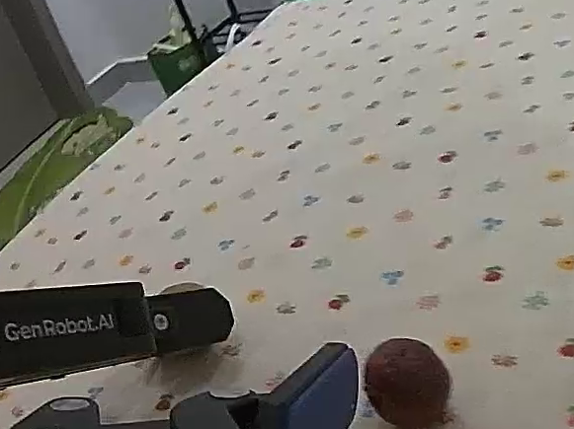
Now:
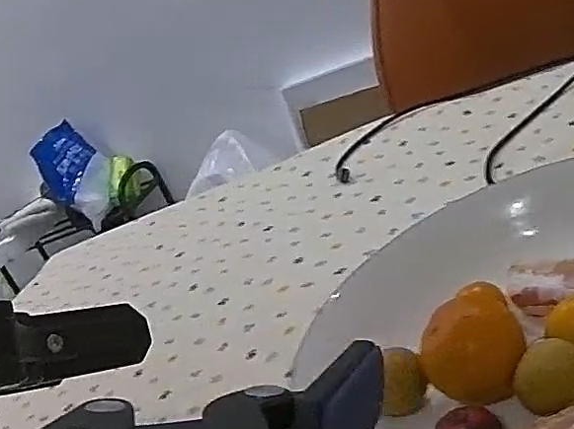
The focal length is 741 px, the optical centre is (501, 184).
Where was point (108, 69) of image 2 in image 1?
out of view
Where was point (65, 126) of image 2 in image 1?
out of view
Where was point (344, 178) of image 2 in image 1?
out of view
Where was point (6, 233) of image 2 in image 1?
out of view
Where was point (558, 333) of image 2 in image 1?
out of view
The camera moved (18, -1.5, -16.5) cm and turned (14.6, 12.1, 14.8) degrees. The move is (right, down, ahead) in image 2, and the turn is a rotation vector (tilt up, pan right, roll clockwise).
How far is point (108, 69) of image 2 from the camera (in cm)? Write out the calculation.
In image 1: out of view, so can't triangulate
Depth by eye: about 186.0 cm
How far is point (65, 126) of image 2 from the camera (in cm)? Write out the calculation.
In image 1: out of view, so can't triangulate
Depth by eye: about 188.1 cm
